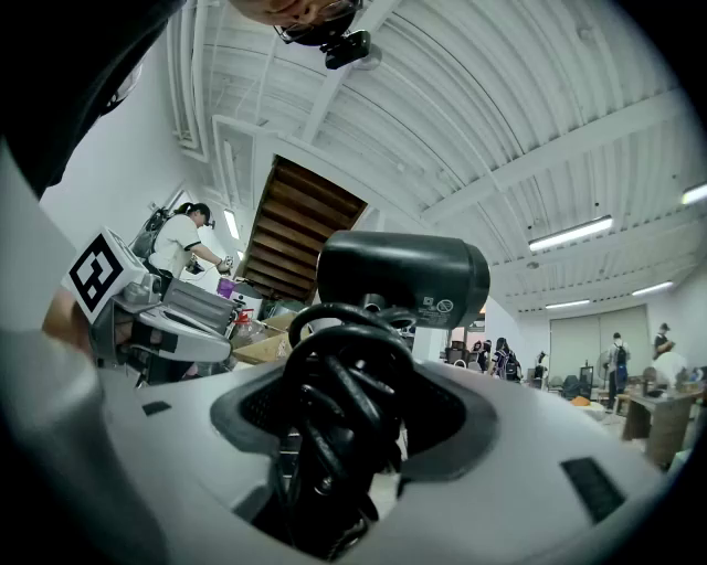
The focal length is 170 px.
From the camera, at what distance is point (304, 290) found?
10.298 ft

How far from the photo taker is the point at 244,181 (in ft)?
6.362

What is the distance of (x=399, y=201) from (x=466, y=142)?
94.4 cm

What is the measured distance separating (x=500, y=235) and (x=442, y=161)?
1.495 metres

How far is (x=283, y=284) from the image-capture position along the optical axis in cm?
296.6

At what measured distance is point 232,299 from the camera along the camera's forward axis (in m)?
1.575

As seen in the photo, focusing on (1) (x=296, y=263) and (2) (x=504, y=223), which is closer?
(2) (x=504, y=223)

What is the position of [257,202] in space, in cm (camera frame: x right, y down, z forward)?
(-149.8, -119.3, 222.5)

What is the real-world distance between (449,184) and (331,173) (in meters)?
1.300

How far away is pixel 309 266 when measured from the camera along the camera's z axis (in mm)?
2791

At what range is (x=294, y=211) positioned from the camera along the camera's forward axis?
2093 millimetres

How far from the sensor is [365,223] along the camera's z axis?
2254mm

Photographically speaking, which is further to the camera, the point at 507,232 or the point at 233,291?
the point at 507,232

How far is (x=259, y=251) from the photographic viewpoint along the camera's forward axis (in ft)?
7.981

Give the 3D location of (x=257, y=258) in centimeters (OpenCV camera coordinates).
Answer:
(-164.3, -35.2, 257.6)

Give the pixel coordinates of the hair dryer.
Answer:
(403,277)

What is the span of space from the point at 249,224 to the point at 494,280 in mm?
5337
